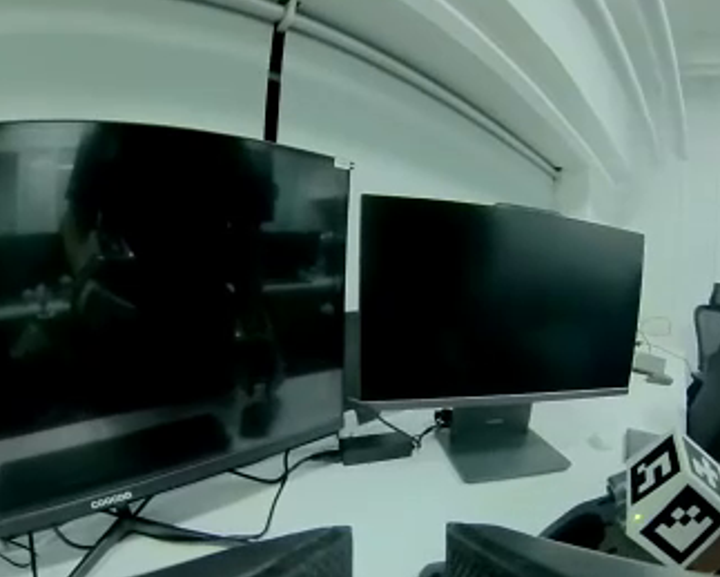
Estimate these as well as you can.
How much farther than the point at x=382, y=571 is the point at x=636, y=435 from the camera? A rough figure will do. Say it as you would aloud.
Ten inches.

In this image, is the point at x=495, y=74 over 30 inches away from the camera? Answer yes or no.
Yes.

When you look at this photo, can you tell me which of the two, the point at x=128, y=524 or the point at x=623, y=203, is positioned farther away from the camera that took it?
The point at x=623, y=203.

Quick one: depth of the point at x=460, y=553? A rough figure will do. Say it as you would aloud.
Three inches.

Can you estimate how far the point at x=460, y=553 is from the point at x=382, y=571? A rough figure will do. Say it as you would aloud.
Twelve inches.

